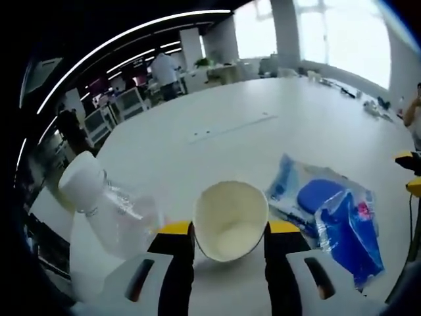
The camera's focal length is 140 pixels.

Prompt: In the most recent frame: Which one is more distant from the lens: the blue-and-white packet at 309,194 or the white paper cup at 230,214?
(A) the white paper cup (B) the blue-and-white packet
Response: B

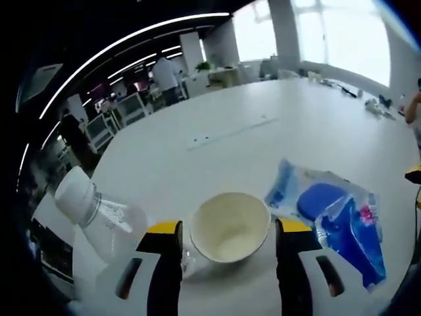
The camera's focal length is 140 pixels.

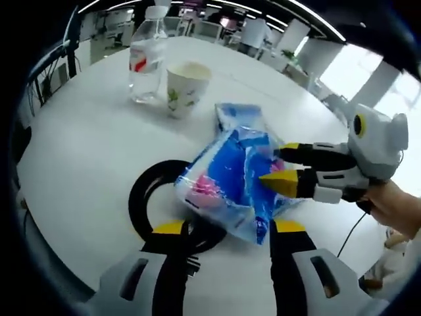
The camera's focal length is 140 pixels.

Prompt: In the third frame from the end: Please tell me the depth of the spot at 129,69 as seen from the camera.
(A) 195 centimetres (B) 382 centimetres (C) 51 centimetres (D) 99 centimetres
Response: A

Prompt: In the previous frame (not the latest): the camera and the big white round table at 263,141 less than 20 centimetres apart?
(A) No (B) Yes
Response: A

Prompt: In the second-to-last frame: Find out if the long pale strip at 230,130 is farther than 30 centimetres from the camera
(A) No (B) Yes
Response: B

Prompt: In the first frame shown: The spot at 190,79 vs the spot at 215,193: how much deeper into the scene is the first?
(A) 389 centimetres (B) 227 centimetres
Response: B

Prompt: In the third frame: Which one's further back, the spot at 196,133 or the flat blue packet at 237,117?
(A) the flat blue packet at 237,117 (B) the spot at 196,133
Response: A

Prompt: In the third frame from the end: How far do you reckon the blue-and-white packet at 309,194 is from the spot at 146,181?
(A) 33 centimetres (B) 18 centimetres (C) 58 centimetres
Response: A

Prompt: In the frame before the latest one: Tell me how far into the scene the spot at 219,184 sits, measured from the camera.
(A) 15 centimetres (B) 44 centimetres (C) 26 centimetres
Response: C

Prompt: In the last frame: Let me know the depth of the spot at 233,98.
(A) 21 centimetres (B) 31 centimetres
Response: B

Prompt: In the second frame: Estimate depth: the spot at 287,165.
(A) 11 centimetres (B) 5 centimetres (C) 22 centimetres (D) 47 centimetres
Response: C

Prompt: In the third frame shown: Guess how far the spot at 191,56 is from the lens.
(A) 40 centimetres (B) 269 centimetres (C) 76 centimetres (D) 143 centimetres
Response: A

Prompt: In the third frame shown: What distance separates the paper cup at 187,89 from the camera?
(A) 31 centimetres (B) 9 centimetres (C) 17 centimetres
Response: C

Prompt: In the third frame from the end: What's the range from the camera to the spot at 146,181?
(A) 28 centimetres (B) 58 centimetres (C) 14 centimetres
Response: A

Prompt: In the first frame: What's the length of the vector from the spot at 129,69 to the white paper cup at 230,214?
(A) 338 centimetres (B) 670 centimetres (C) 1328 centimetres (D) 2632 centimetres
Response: A

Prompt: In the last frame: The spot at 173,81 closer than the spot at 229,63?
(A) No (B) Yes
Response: B

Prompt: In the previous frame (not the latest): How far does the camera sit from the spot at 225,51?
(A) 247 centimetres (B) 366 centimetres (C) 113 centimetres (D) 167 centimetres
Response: B

